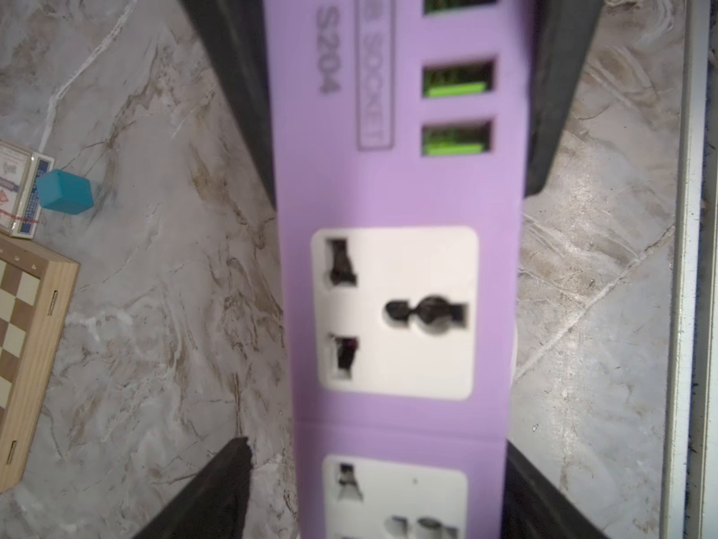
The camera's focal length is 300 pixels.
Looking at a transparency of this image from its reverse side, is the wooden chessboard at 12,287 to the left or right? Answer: right
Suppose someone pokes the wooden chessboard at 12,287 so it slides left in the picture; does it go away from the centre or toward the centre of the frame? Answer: away from the centre
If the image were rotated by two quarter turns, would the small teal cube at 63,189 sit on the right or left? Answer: right
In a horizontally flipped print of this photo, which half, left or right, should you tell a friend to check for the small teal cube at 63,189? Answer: right
